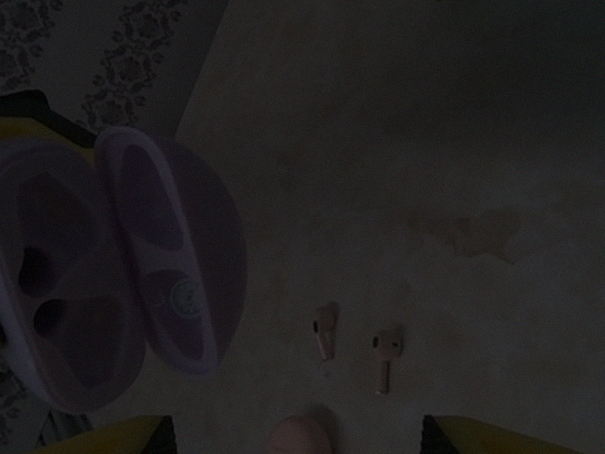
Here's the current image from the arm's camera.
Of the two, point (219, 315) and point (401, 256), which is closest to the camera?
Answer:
point (219, 315)
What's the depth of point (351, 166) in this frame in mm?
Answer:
414
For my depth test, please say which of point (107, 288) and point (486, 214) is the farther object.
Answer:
point (486, 214)
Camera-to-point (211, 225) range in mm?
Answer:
102
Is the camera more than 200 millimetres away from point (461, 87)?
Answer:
yes
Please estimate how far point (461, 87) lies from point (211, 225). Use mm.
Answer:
282
